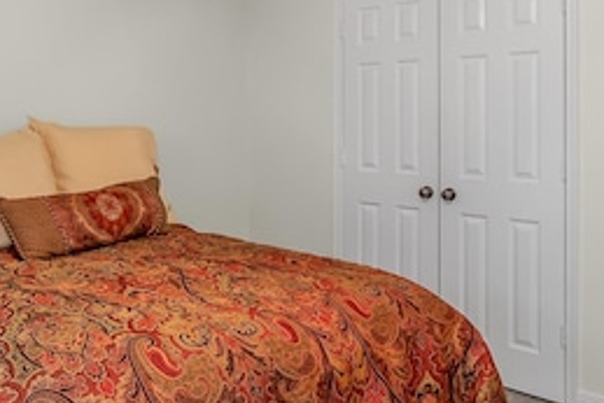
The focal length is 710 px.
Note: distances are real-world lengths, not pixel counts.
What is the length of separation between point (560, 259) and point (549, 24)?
1.04 meters

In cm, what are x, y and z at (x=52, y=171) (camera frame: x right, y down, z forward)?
(-109, -13, 297)

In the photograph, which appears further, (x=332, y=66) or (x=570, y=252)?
(x=332, y=66)

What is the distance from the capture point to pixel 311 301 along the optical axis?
207 cm

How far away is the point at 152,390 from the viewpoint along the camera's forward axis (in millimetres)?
1580

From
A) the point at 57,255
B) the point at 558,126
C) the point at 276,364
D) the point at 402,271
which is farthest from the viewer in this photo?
the point at 402,271

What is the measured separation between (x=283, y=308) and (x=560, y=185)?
1835 millimetres

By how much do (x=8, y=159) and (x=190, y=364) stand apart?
156 cm

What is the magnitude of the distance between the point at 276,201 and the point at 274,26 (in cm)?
107

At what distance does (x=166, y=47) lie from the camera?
403cm

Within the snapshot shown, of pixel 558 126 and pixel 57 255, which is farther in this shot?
pixel 558 126

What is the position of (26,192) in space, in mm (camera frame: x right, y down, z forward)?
(-1130, -37, 2779)

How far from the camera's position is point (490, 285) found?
11.9 ft

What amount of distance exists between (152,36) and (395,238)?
175 centimetres

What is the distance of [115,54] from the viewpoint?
3.77 m

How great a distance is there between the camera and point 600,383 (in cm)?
335

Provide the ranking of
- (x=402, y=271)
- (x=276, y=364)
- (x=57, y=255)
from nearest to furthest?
(x=276, y=364)
(x=57, y=255)
(x=402, y=271)

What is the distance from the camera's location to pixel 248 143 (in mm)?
4528

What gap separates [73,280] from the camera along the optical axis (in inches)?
86.1

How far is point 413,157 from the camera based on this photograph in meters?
3.81

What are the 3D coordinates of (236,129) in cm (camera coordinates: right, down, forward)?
(-43, -46, 447)

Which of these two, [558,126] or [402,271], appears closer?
[558,126]

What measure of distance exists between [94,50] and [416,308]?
90.6 inches
